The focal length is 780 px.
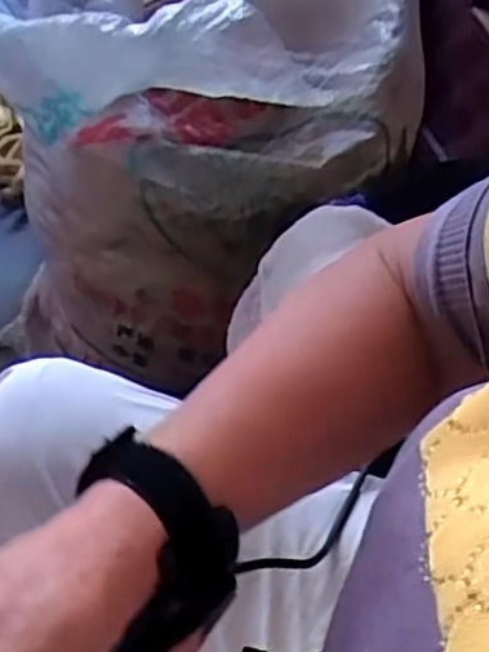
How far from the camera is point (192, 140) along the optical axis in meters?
0.734

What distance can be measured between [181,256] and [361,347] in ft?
1.668

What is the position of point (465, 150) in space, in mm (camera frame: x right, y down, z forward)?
(317, -252, 1170)

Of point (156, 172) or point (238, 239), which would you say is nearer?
point (156, 172)

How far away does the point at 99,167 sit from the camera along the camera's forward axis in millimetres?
737

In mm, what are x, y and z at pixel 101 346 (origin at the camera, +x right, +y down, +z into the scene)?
(-175, 25, 946)

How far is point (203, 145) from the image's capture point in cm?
73.8

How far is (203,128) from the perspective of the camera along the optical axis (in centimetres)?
76.6

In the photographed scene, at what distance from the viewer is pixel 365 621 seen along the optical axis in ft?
0.841

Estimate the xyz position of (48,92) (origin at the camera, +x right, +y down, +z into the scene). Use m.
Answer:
(-0.166, -0.197, 0.663)

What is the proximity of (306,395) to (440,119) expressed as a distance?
0.975 m

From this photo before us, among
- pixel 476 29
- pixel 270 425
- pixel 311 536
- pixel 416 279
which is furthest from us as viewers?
pixel 476 29

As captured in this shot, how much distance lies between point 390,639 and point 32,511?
26.0cm

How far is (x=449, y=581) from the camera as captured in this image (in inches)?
8.87

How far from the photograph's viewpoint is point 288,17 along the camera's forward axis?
0.808 metres

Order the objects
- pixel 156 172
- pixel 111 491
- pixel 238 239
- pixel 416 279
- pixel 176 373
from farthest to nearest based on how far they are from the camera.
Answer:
pixel 176 373
pixel 238 239
pixel 156 172
pixel 416 279
pixel 111 491

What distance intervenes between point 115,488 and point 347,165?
58.0 cm

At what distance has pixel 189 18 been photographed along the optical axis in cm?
60.8

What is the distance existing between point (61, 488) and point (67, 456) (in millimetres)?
19

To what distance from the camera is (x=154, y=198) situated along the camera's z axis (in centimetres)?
74.9

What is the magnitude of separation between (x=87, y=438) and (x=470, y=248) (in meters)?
0.243

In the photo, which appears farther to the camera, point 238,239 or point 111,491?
point 238,239

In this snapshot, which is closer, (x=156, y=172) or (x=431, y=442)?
(x=431, y=442)
